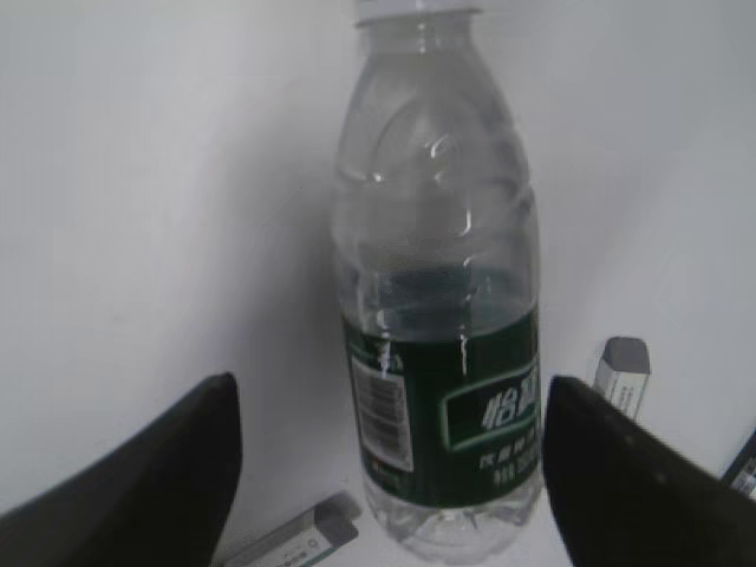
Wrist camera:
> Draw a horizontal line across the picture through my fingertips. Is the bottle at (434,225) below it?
No
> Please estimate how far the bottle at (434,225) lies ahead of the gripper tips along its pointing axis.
About 4.3 cm
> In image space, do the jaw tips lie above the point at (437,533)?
Yes
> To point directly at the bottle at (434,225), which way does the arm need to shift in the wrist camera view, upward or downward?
Up
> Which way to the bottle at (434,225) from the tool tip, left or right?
Right
